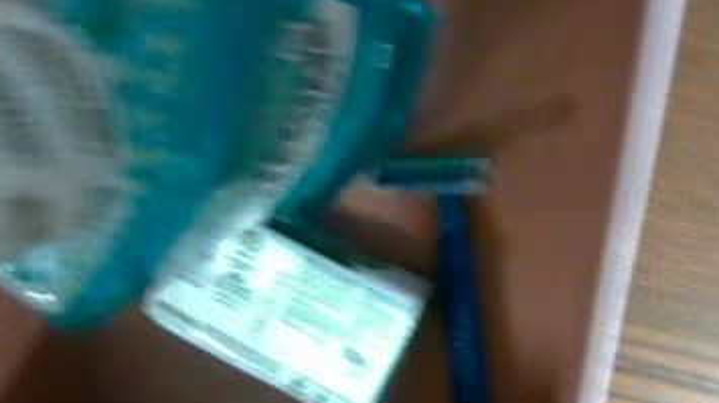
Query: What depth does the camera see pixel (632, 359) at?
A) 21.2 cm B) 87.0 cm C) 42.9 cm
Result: A)
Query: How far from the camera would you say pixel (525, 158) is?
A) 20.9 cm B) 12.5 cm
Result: A)
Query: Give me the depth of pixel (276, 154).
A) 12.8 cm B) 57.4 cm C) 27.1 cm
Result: A)
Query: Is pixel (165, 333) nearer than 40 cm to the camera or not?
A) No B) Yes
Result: B)
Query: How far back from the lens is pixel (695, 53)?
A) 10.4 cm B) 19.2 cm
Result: B)
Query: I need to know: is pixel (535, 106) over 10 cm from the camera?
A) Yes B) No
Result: A)
